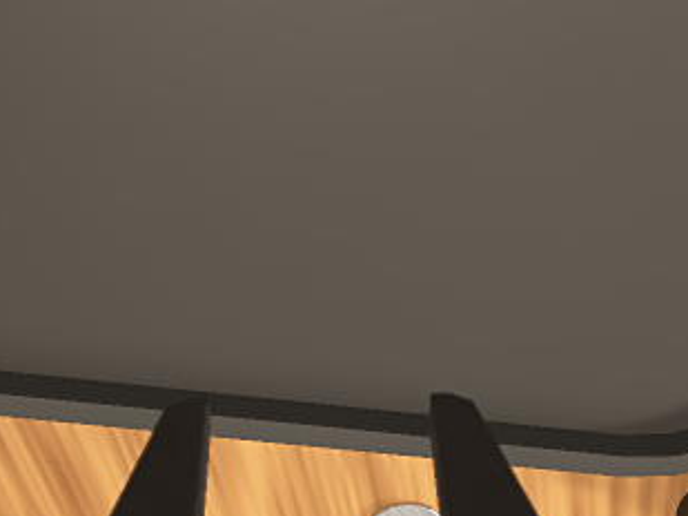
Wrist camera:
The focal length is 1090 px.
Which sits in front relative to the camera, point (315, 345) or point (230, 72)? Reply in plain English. Looking at point (315, 345) and point (230, 72), what sits nearer the lens is point (230, 72).
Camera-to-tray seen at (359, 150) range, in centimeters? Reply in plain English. The estimated depth of the tray seen at (359, 150) from the camera is 24.7 cm.
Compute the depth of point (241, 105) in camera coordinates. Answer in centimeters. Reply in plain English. Looking through the camera, point (241, 105) is about 23.9 cm away.
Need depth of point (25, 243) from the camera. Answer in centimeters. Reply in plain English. The distance from the camera to point (25, 243) is 25.7 cm.
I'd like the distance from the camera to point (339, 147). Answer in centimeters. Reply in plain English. The camera is separated from point (339, 147) by 24.6 cm.
